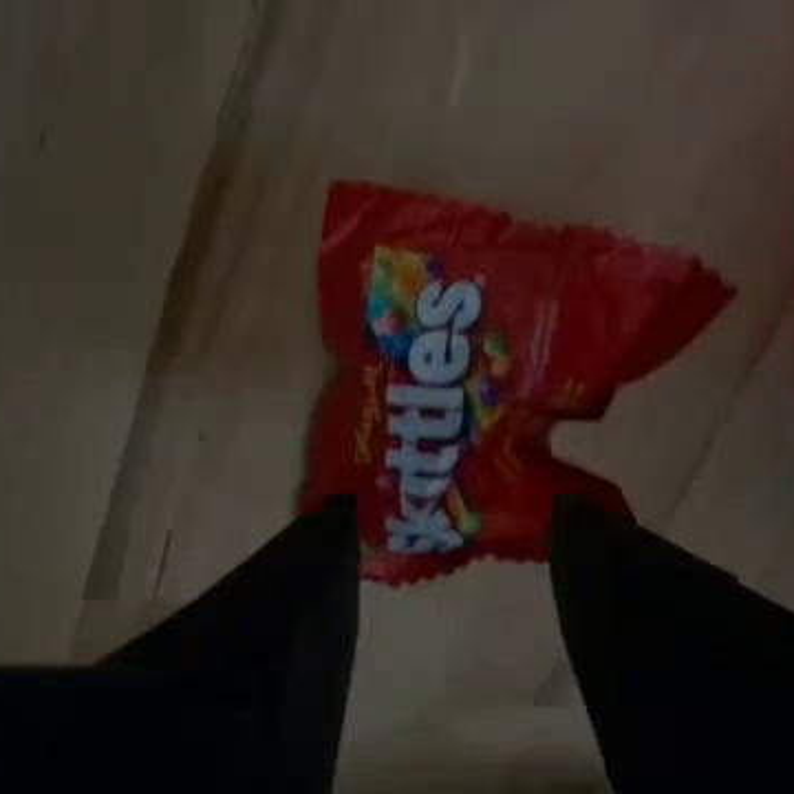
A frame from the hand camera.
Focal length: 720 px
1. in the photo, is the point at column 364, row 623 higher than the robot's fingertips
no
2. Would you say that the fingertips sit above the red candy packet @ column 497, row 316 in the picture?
no
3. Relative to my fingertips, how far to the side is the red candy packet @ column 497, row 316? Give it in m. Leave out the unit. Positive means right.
0.007
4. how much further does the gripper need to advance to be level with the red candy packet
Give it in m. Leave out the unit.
0.024
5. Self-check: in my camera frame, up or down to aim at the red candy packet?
up
